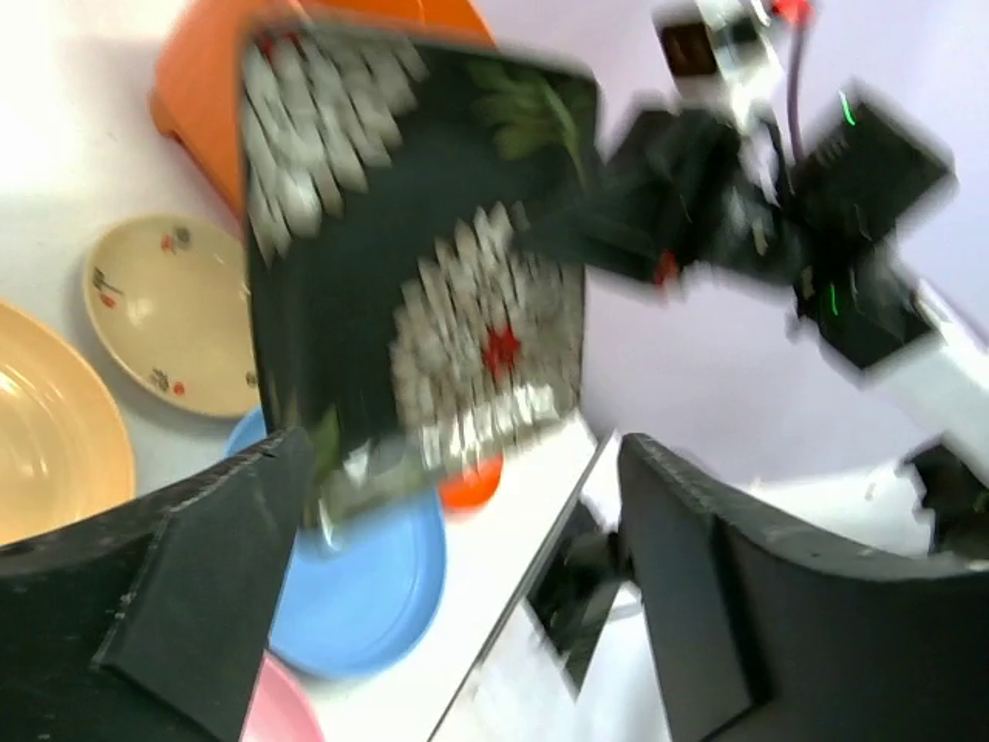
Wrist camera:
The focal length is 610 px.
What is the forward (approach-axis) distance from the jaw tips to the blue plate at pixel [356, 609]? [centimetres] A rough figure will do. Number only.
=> 6
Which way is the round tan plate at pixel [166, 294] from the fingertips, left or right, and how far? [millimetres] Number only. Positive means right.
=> -211
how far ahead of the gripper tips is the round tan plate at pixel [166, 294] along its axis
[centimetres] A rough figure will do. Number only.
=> 22
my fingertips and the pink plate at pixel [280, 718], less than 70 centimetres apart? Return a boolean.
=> true
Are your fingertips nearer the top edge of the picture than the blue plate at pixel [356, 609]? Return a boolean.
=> true
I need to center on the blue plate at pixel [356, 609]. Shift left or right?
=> left
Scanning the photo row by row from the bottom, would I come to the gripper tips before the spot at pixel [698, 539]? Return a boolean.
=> false
